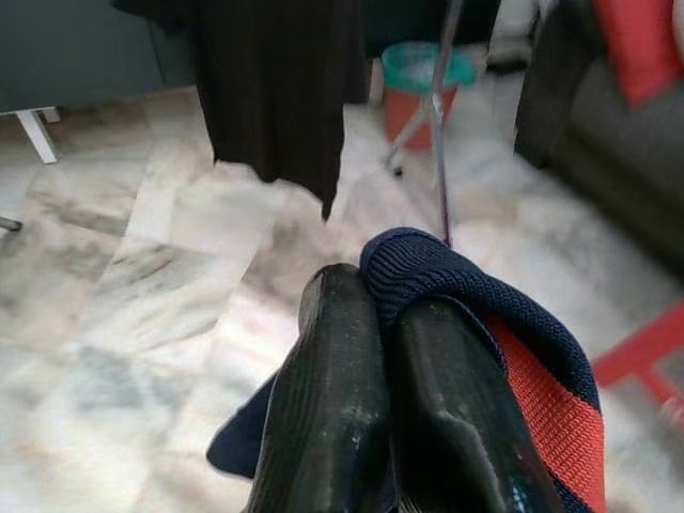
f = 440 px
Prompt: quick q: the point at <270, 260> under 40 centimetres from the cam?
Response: no

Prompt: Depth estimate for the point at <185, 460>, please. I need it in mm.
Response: 793 millimetres

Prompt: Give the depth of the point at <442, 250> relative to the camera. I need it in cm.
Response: 8.2 centimetres

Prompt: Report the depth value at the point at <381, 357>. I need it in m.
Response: 0.062 metres

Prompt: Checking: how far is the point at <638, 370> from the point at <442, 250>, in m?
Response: 0.962 metres

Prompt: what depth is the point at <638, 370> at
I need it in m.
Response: 0.838 metres

